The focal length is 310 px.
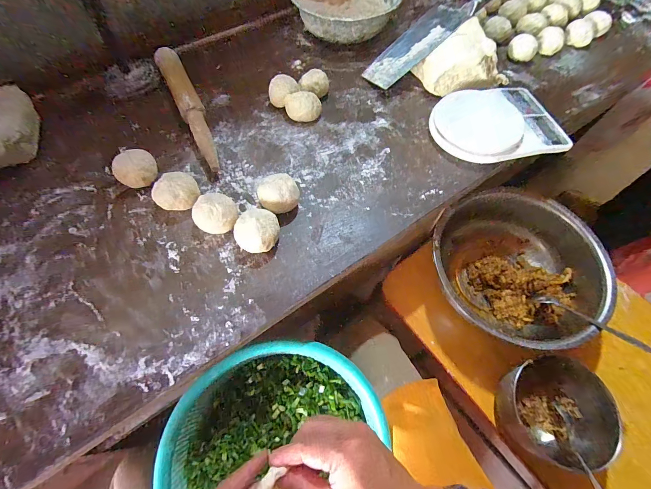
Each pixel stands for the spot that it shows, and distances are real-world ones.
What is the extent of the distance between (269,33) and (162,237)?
0.501 m

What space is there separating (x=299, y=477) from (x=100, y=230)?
397mm

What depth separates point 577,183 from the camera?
4.247ft

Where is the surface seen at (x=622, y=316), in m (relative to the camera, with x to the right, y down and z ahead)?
(0.546, 0.132, 0.570)

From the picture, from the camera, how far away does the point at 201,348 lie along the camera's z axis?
0.355 meters

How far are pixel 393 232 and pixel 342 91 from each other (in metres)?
0.310

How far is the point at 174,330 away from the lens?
1.197 ft

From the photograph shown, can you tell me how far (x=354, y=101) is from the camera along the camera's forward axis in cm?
56.9

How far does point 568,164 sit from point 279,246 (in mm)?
1437

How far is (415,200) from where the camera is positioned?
463mm

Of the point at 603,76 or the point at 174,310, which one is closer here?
the point at 174,310

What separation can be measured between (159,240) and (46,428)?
226 millimetres

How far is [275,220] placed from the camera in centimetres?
41.0

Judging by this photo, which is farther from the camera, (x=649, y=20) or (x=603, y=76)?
(x=649, y=20)

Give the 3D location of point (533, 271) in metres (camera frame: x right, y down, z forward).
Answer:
(0.388, 0.050, 0.578)

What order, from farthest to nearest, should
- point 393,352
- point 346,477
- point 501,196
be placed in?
1. point 501,196
2. point 393,352
3. point 346,477

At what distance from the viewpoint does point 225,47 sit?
62.3 centimetres

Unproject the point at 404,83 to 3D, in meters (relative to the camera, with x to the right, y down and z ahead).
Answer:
(0.153, -0.310, 0.599)

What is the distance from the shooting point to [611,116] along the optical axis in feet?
3.740

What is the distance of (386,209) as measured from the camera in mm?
453

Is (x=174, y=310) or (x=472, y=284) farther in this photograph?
(x=472, y=284)

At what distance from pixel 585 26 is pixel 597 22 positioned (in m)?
0.035

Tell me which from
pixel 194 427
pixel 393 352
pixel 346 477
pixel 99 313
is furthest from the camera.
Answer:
pixel 393 352
